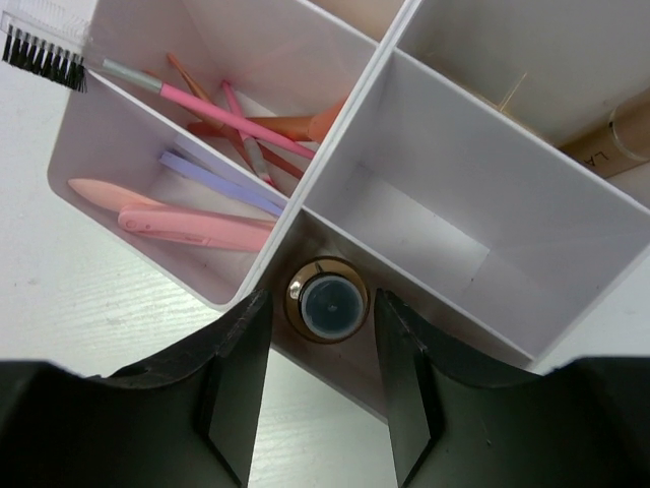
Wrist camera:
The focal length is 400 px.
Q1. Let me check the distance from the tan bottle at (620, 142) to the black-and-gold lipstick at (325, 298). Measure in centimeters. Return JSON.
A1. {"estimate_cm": 10.9}

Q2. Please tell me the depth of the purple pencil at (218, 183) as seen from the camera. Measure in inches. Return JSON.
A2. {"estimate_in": 7.3}

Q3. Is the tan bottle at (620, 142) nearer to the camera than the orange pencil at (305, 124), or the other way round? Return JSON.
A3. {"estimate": "tan bottle"}

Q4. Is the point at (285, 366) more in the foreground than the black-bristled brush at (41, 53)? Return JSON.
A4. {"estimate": false}

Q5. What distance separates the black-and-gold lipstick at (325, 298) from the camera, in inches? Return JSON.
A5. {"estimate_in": 4.9}

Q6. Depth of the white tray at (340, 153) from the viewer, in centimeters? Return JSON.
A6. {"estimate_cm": 13.4}

